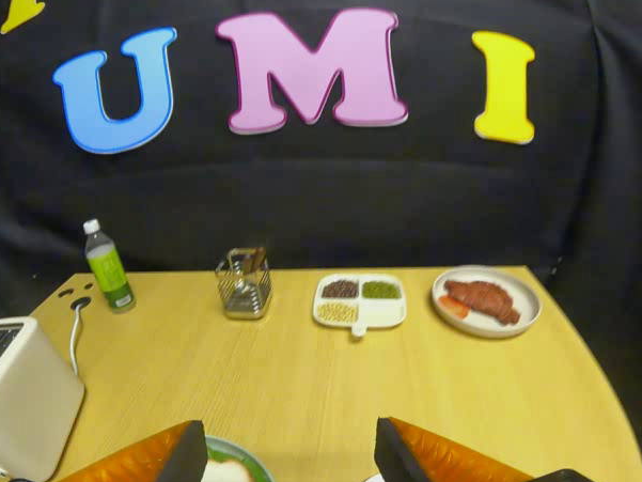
At what distance from the camera does the toaster @ <6, 398> appear? No need to be exact. Write numbers in words.
twenty-two centimetres
Tell me how much more distant the bench @ <283, 378> is than the spot at <186, 414>. No need to be exact. Write numbers in words.
seven centimetres
The spot at <49, 373> and the spot at <281, 171>: which one is nearer to the camera?
the spot at <49, 373>
how much farther is the spot at <292, 55> compared to the spot at <503, 399>
No need to be exact. Write numbers in words.
twenty-three centimetres
